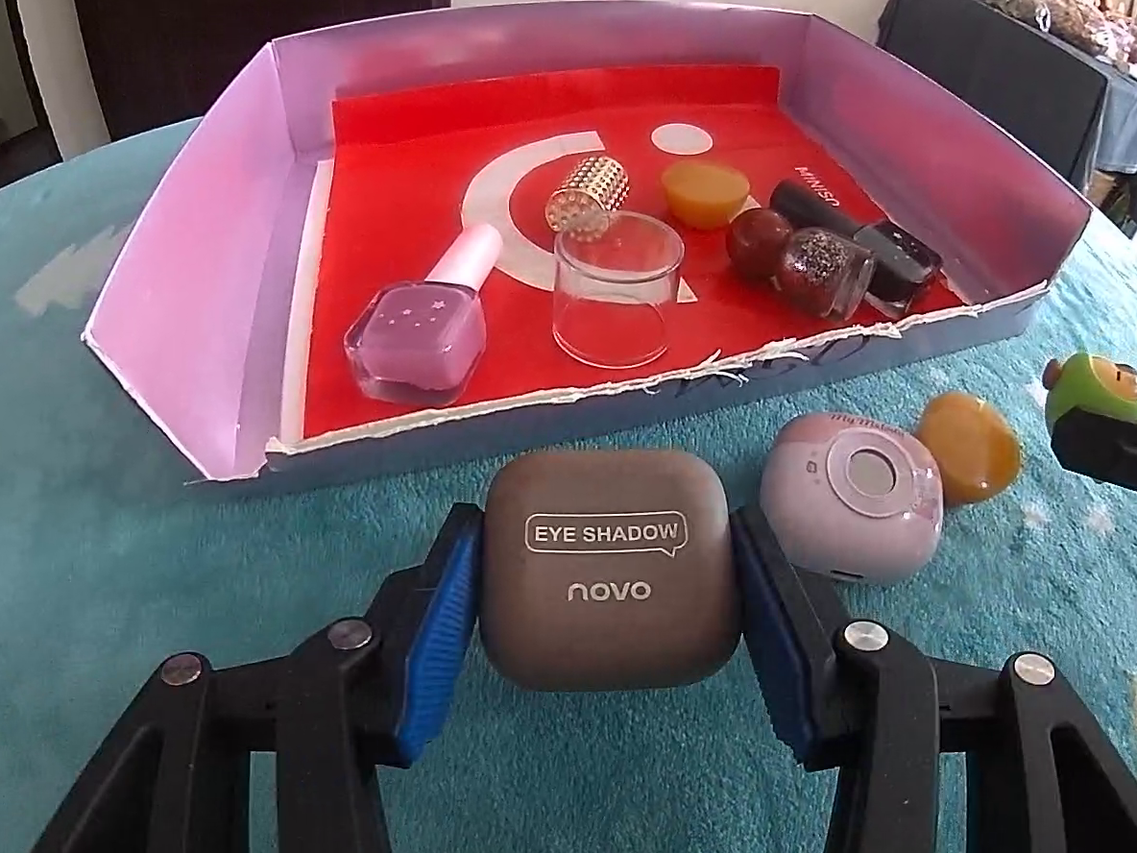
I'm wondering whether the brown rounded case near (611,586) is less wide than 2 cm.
no

